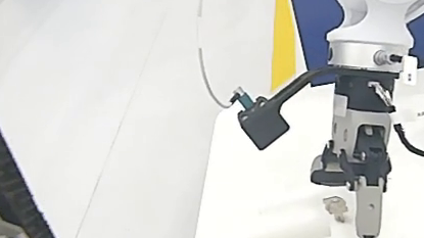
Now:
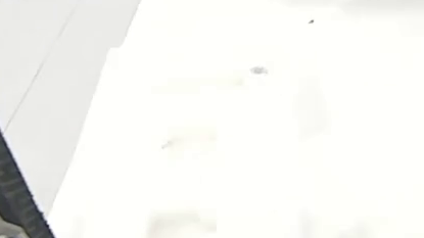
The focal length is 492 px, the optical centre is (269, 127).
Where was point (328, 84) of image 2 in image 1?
[402, 228]
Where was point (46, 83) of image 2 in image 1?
[105, 196]
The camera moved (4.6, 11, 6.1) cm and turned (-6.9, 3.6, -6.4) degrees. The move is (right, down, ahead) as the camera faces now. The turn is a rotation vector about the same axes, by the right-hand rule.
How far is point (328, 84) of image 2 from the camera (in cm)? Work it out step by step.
In image 1: (402, 228)
Lens distortion: small
Corrected for the turn = (402, 228) rotated by (6.9, -3.6, 6.4) degrees = (359, 179)
Parallax in y = 179 - 84 = 95 px
Pixels from centre = 179 - 127 = 52 px
Depth = (focal length * move down - pixels from centre * move ahead) / parallax = (492 * 11 - 52 * 6.1) / 95 = (5412 - 317.2) / 95 = 5094.8 / 95 = 53.6 cm
